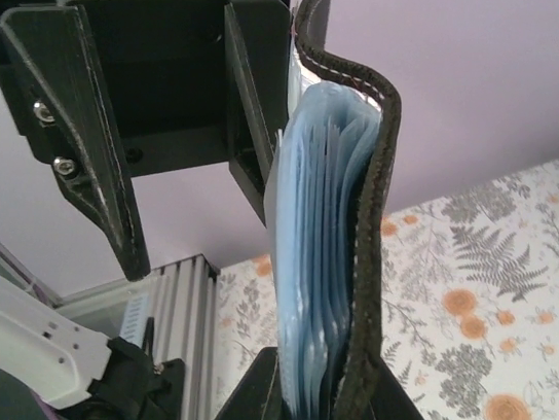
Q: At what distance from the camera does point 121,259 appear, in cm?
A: Point 121,259 sits about 10.7 centimetres away.
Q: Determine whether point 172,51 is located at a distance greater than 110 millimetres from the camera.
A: Yes
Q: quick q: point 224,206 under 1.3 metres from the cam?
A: Yes
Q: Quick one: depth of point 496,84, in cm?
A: 62.9 centimetres.
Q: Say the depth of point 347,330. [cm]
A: Around 7.3 centimetres.
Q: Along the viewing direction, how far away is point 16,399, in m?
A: Approximately 0.670 metres.
